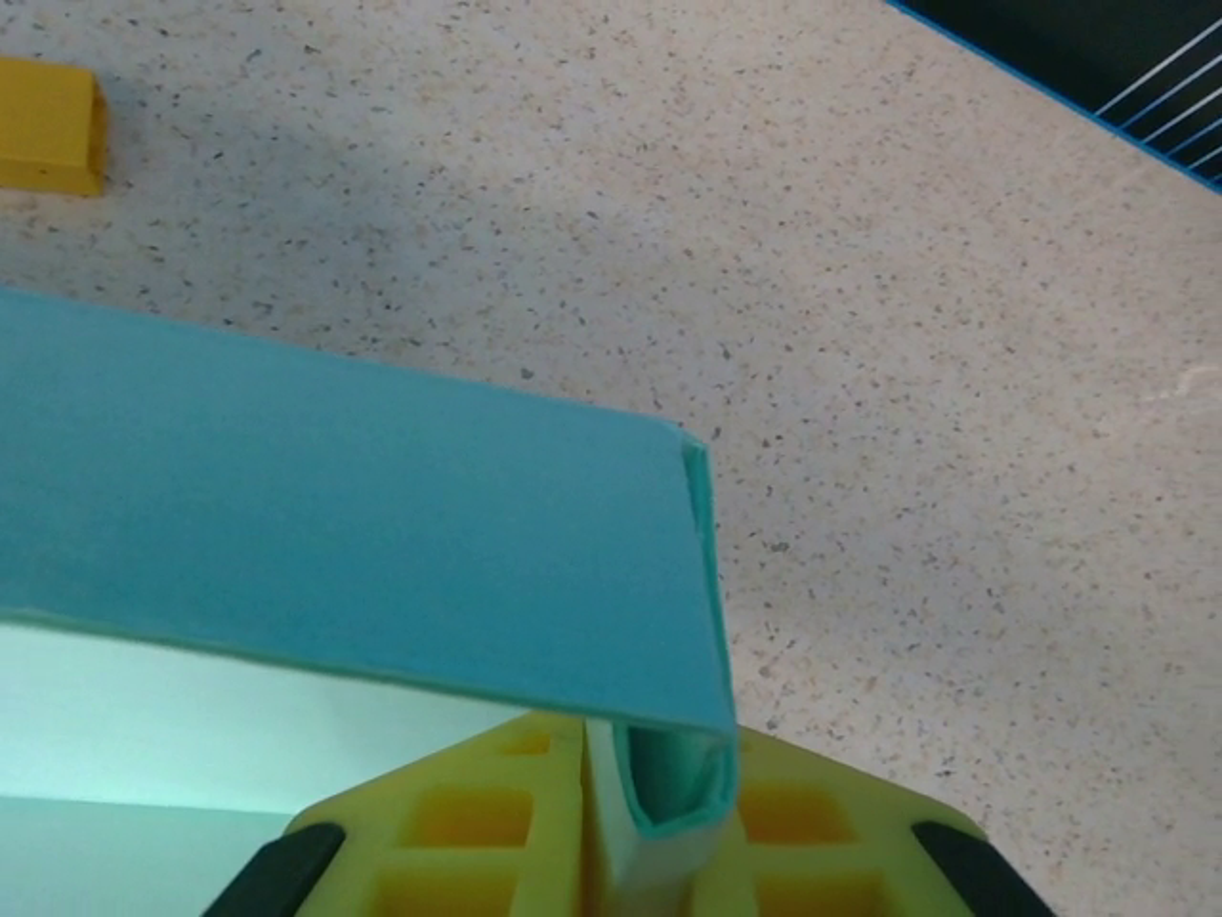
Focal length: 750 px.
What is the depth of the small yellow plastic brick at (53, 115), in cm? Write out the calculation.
Actual size ≈ 3.4 cm
Endpoints: (53, 65), (53, 191)
Apparent size = 191 - 65 = 126 px
Depth = focal length · actual size / apparent size = 750 · 3.4 / 126 = 20.2 cm
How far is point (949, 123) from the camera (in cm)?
36.0
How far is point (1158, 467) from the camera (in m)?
0.35
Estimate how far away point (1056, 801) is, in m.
0.28
